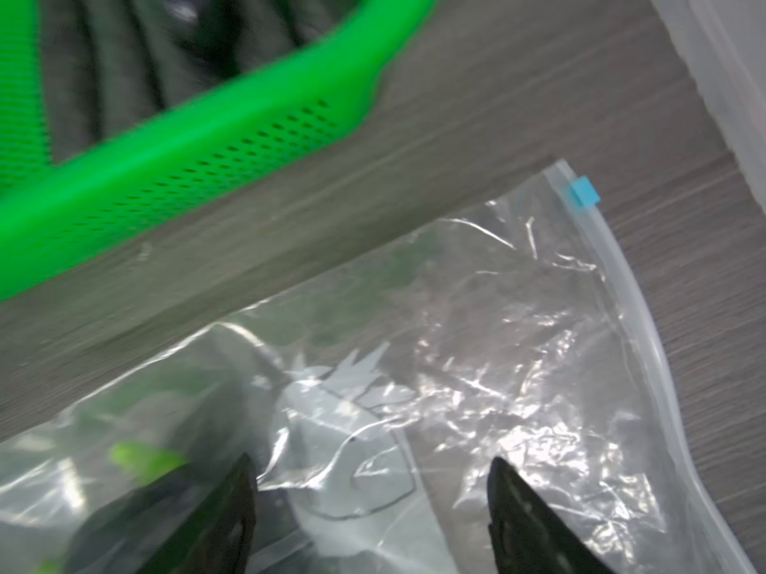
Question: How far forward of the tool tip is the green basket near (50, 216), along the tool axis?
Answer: about 43 mm

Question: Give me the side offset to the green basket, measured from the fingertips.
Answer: 110 mm left

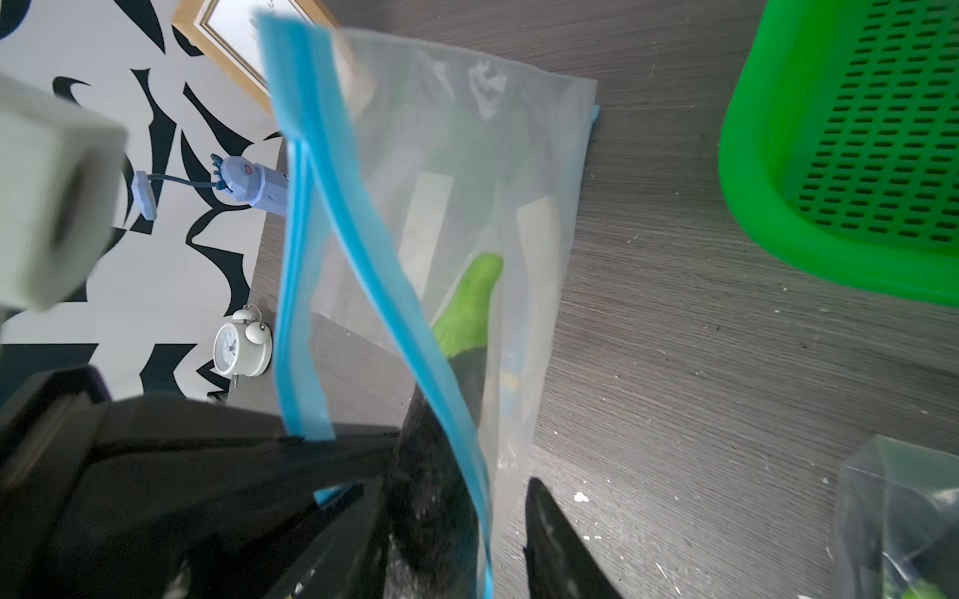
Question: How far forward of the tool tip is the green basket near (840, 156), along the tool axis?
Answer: about 159 mm

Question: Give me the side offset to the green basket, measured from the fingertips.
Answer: 229 mm right

